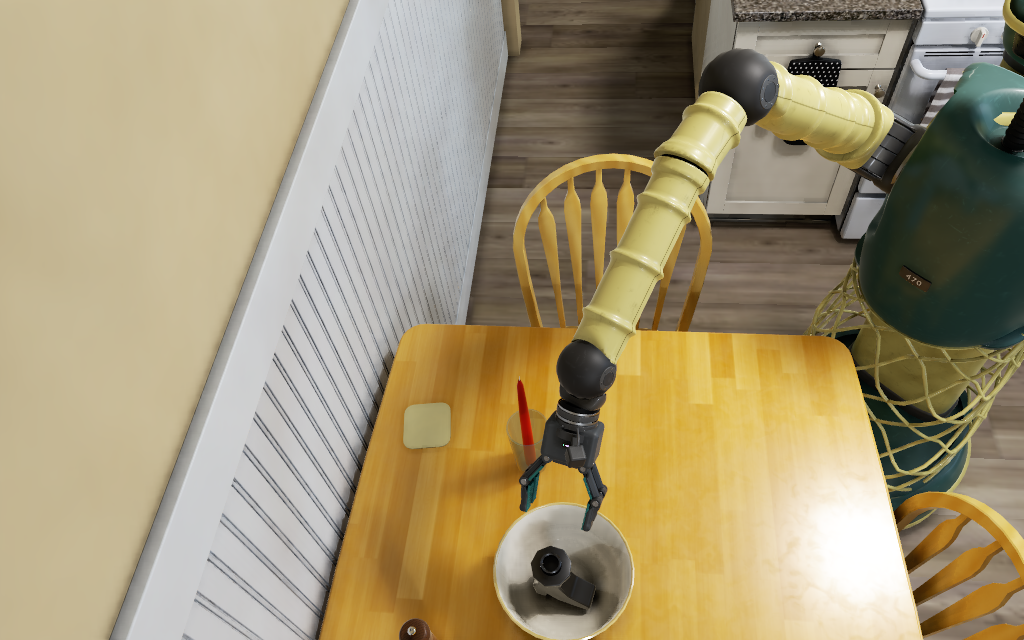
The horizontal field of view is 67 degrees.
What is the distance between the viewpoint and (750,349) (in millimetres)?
1610

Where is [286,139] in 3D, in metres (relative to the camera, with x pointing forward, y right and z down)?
(1.205, -0.349, -0.280)

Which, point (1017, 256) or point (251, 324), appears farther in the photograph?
point (1017, 256)

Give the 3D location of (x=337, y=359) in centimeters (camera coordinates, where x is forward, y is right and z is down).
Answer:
(144.2, -32.4, 7.3)

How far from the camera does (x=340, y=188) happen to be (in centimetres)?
142.5

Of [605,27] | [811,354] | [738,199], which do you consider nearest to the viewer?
[811,354]

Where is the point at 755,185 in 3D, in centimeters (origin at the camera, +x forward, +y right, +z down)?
(262.7, 82.3, -45.4)

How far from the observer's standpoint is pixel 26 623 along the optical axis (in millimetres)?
688

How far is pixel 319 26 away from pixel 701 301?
1.712 metres

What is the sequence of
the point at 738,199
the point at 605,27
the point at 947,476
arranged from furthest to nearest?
1. the point at 605,27
2. the point at 738,199
3. the point at 947,476

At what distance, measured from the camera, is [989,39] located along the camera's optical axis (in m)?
2.066

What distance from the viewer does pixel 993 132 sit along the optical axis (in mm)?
1351

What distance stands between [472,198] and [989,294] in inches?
68.63

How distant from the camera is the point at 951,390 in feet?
6.473

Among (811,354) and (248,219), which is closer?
(248,219)

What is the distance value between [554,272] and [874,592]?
968mm

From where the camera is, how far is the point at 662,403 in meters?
1.553

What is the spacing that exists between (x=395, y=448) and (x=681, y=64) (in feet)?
8.280

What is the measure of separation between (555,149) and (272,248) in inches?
86.50

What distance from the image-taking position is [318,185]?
1.283 meters

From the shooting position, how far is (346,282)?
147.3 centimetres

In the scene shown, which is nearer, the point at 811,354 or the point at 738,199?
the point at 811,354

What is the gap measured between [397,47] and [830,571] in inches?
54.99
